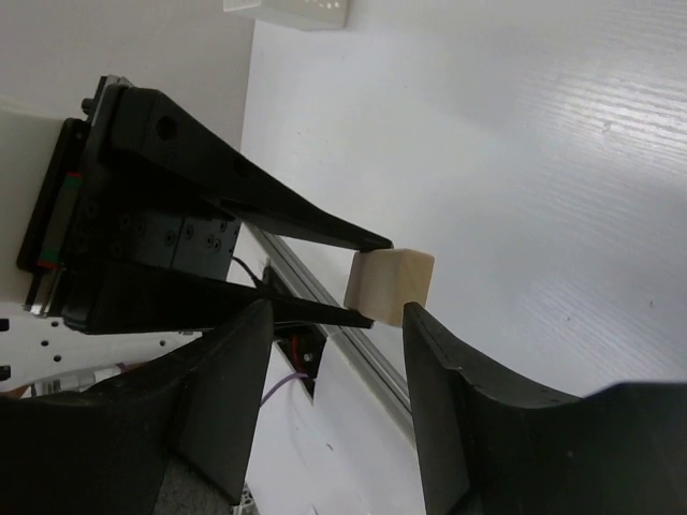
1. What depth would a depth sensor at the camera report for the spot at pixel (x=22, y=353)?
about 39.4 centimetres
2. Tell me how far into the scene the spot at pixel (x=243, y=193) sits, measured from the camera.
about 15.5 centimetres
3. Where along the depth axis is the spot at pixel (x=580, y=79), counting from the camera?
about 26.3 centimetres
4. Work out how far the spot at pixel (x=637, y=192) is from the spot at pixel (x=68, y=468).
about 28.2 centimetres
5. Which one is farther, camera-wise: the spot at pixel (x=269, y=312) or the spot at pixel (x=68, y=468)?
the spot at pixel (x=269, y=312)
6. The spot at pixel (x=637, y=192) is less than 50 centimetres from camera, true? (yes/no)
yes
